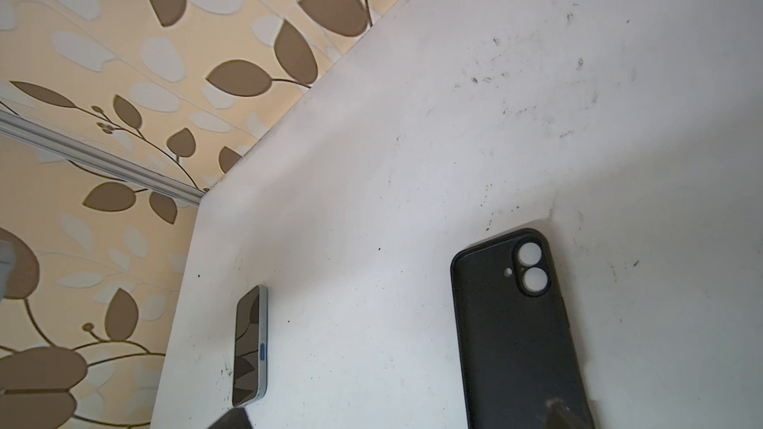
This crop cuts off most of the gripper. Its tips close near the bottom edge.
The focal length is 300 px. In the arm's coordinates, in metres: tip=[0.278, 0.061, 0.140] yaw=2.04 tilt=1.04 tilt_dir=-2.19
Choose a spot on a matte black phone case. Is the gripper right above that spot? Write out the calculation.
Matte black phone case: pixel (517, 350)
Where the gripper would land: (519, 408)
Offset right in the picture ≈ 0.004 m
Offset up in the picture ≈ 0.033 m
Picture right, in the arm's axes = (cos(yaw), sin(yaw)) = (cos(2.04), sin(2.04)) = (-0.452, 0.892)
Picture up, in the arm's axes = (-sin(yaw), cos(yaw)) = (-0.892, -0.452)
Move = offset right × picture right + offset up × picture up = 0.004 × (-0.452, 0.892) + 0.033 × (-0.892, -0.452) = (-0.031, -0.011) m
Goal = tip + move = (0.278, 0.061) + (-0.031, -0.011) = (0.247, 0.050) m
Distance to move = √((-0.031)² + (-0.011)²) = 0.033 m
Lined up (within 0.02 m)? 0.033 ≥ 0.02, so no
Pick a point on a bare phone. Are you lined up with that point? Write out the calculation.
Bare phone: pixel (251, 311)
Where the gripper would land: (519, 408)
Offset right in the picture ≈ -0.363 m
Offset up in the picture ≈ 0.109 m
Picture right, in the arm's axes = (cos(yaw), sin(yaw)) = (cos(2.04), sin(2.04)) = (-0.452, 0.892)
Picture up, in the arm's axes = (-sin(yaw), cos(yaw)) = (-0.892, -0.452)
Move = offset right × picture right + offset up × picture up = -0.363 × (-0.452, 0.892) + 0.109 × (-0.892, -0.452) = (0.067, -0.373) m
Goal = tip + move = (0.278, 0.061) + (0.067, -0.373) = (0.345, -0.312) m
Distance to move = √(0.067² + (-0.373)²) = 0.379 m
Lined up (within 0.02 m)? 0.379 ≥ 0.02, so no
